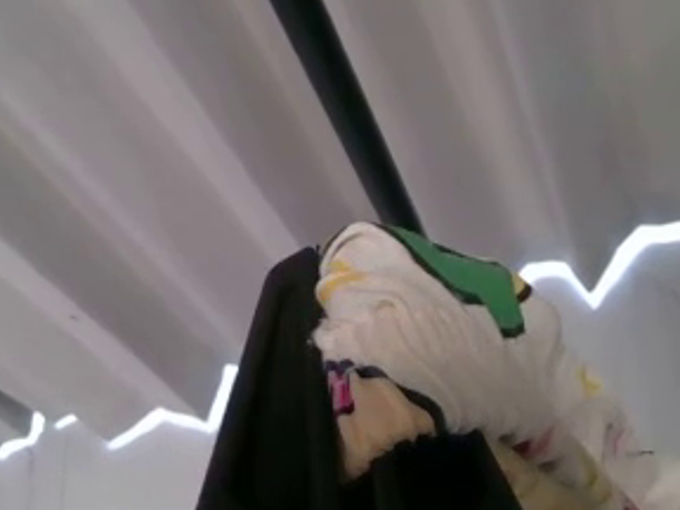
Q1. depth from camera for the surface at (232,194)
No need to be exact. Say it as you would aloud.
A1. One thousand one hundred sixty-three millimetres

Q2. How far does the surface at (589,107) lie from the point of view of this shot? No need to be exact. Say it as you would aloud.
A2. One thousand one hundred thirty-three millimetres

Q3. Which is the far one, the surface at (463,83) or the surface at (69,31)?
A3. The surface at (463,83)

